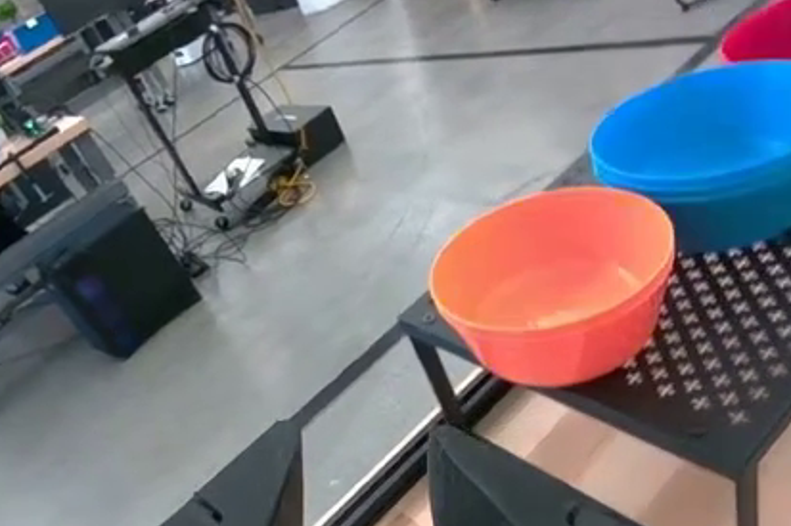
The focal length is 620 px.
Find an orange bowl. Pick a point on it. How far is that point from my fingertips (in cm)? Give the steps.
Where the fingertips would meet: pixel (371, 450), depth ~ 11.0 cm
Orange bowl: pixel (548, 280), depth ~ 36.2 cm
Ahead = object depth - fingertip depth = 36.2 - 11.0 = 25.2 cm
Right of the fingertips ~ 12.7 cm
Down from the fingertips ~ -5.6 cm
Straight-line distance = sqrt(ahead**2 + right**2 + down**2) = sqrt(25.2**2 + 12.7**2 + (-5.6)**2) = 28.8 cm
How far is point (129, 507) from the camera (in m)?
1.918
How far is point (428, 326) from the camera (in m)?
0.397
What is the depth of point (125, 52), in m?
2.740
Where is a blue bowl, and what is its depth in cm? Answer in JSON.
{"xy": [744, 119], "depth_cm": 36.0}
